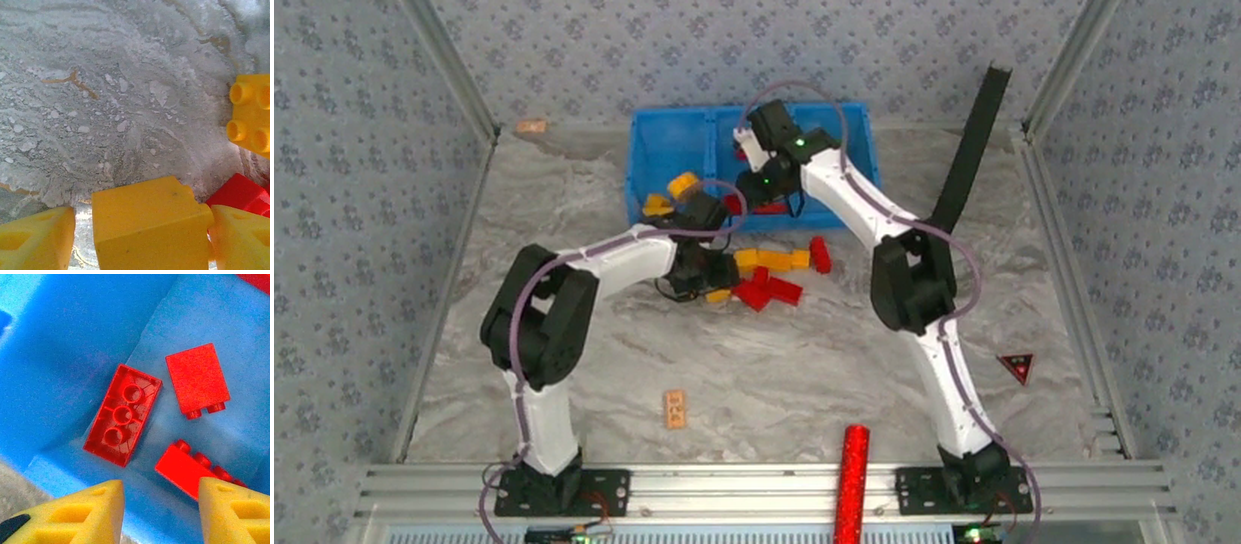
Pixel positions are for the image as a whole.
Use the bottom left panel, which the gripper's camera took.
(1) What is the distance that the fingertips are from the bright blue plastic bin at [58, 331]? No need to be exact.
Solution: approx. 8 cm
